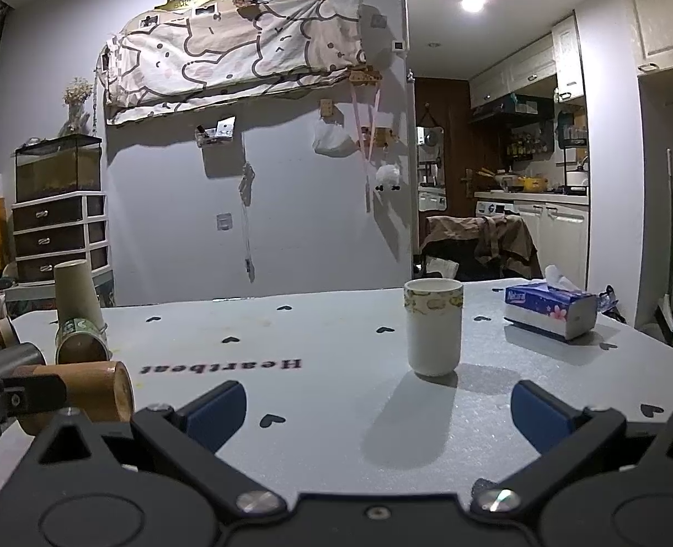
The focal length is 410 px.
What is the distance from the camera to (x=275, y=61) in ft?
4.24

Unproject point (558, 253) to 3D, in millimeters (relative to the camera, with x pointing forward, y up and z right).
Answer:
(2199, 125, 1317)

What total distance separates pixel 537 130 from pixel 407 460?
11.257 feet

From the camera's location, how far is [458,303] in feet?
1.39

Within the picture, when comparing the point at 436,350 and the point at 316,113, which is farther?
the point at 316,113

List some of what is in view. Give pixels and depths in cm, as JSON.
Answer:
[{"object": "tissue box", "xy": [549, 311], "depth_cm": 50.8}, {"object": "white cup", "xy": [433, 327], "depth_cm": 42.5}]

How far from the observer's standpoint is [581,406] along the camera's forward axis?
336 millimetres

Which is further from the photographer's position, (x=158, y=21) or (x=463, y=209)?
(x=463, y=209)

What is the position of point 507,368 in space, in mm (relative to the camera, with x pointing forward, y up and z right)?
(443, -112, 198)

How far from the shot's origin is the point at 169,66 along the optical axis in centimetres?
127.2

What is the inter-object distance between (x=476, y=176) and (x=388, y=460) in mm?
3571

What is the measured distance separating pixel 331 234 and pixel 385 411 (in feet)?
3.63

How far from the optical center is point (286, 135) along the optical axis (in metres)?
1.38

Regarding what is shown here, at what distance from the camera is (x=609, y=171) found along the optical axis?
164.2 centimetres

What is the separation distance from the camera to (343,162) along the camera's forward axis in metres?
1.41

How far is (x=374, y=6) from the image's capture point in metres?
1.30

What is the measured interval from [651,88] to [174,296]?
7.273 ft

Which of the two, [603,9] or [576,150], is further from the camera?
[576,150]
